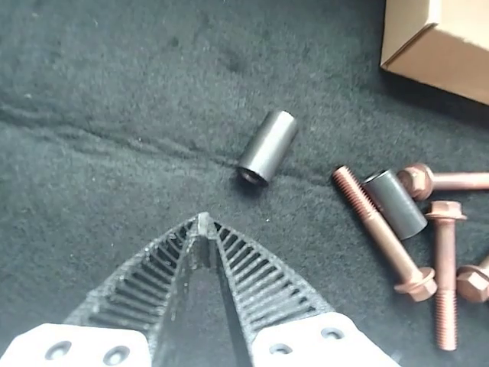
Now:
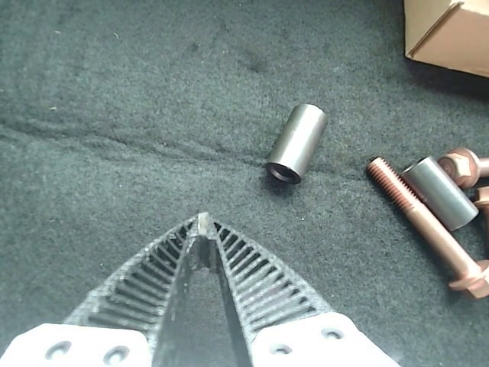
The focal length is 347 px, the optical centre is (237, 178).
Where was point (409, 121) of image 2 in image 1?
[376, 132]
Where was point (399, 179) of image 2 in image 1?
[361, 188]
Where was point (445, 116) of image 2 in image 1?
[409, 129]
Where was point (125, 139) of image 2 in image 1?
[100, 132]
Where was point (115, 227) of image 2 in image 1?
[87, 220]
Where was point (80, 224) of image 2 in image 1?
[52, 215]
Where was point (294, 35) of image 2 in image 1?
[275, 37]
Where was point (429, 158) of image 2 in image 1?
[389, 171]
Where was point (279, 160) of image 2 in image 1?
[249, 164]
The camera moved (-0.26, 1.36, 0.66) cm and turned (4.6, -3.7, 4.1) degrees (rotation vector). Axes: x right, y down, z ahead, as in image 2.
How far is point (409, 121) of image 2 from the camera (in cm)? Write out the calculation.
Match in image 1: (376, 132)
Lens distortion: small
Without the rotation = (376, 132) rotated by (-4.6, 3.7, -4.1) degrees = (399, 148)
Disparity in y = 148 - 121 = 27 px
Pixels from centre = 148 - 178 = -30 px
Depth = (focal length · move down - pixels from centre · move ahead) / disparity = (347 · 1.36 - (-30) · 0.66) / 27 = (471.92 - (-19.8)) / 27 = 491.72 / 27 = 18.2 cm
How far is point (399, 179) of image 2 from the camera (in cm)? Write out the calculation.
Match in image 1: (361, 188)
Lens distortion: small
Without the rotation = (361, 188) rotated by (-4.6, 3.7, -4.1) degrees = (389, 207)
Disparity in y = 207 - 179 = 28 px
Pixels from centre = 207 - 178 = 29 px
Depth = (focal length · move down - pixels from centre · move ahead) / disparity = (347 · 1.36 - 29 · 0.66) / 28 = (471.92 - 19.14) / 28 = 452.78 / 28 = 16.2 cm
